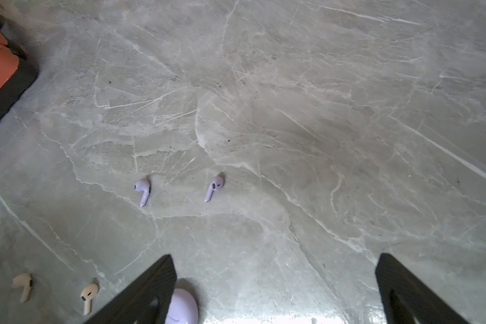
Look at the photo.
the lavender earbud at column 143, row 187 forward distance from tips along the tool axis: 5.8 inches
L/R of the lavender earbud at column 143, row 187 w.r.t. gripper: left
